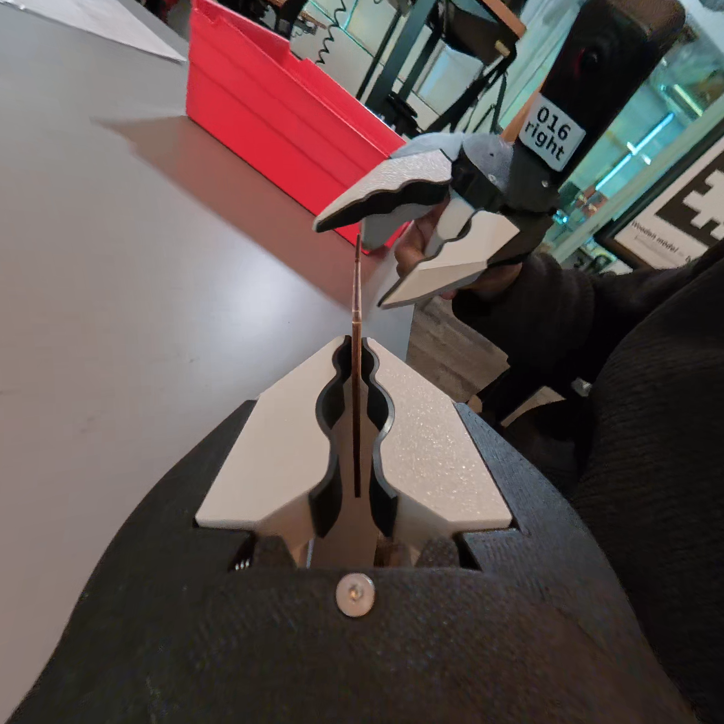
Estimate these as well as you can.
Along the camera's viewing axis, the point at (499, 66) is 155.2 centimeters out.
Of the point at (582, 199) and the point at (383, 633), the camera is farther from the point at (582, 199).
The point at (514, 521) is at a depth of 6.4 centimeters.
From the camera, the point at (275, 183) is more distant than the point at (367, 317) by 7.4 centimeters.
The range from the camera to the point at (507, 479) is 7.2 centimeters.
